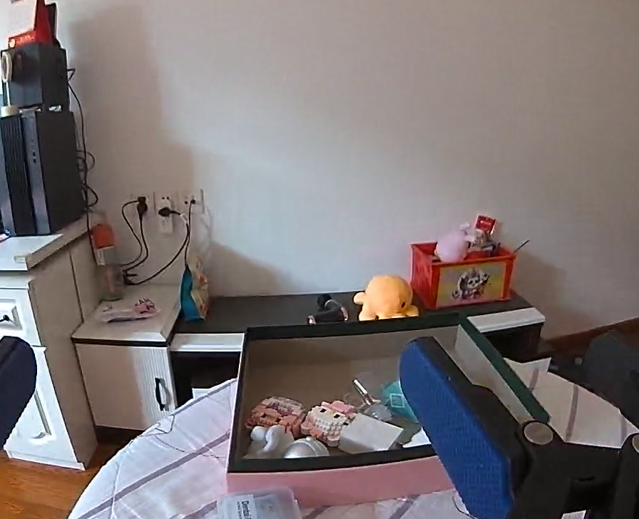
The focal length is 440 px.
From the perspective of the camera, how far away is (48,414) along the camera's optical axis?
3.420 feet

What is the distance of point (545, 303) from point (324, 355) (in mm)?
1564

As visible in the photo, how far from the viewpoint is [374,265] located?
158.1 centimetres

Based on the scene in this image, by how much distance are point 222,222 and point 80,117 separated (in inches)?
24.83

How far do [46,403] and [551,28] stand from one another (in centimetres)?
222.3

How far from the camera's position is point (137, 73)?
129.3 centimetres

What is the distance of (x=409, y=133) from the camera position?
1.47 m

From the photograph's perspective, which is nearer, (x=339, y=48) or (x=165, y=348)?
(x=165, y=348)

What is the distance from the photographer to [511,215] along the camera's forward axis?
1.61 meters

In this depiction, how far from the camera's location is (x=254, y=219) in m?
1.48

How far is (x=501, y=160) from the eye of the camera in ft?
5.05

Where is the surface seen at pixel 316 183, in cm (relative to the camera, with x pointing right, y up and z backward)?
(-0.8, 25.5, -147.4)

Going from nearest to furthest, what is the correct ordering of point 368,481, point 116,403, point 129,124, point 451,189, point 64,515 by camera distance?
point 368,481, point 64,515, point 116,403, point 129,124, point 451,189

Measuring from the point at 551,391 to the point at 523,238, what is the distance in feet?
4.35

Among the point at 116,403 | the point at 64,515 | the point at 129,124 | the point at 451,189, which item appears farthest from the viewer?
the point at 451,189

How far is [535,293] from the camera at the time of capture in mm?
1718

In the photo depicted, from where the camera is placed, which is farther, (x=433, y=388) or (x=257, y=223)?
(x=257, y=223)

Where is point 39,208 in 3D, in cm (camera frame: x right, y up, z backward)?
(-79.3, 13.5, -106.6)

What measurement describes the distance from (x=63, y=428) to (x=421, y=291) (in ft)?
4.01

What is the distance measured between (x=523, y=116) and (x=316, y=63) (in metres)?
0.83

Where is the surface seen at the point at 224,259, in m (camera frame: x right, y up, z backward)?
(-0.331, -0.002, -1.510)

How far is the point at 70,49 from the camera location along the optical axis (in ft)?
4.04
